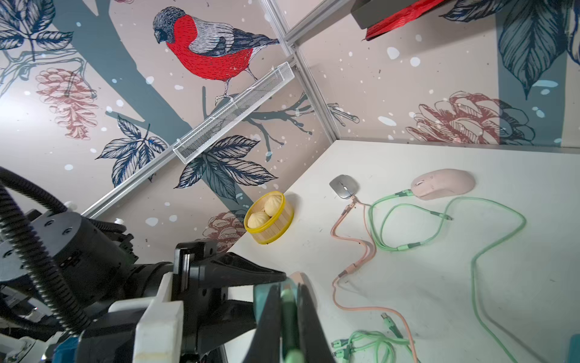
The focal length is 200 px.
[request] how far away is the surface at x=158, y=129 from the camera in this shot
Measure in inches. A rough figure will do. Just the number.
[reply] 25
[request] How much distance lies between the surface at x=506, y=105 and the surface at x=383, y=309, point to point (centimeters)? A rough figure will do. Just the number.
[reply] 47
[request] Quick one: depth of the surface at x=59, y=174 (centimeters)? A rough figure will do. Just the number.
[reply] 55
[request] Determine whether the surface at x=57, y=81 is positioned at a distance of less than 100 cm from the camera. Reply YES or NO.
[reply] YES.
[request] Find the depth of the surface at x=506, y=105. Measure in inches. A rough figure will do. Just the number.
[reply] 17
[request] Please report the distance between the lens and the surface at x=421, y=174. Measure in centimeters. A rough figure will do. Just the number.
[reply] 51
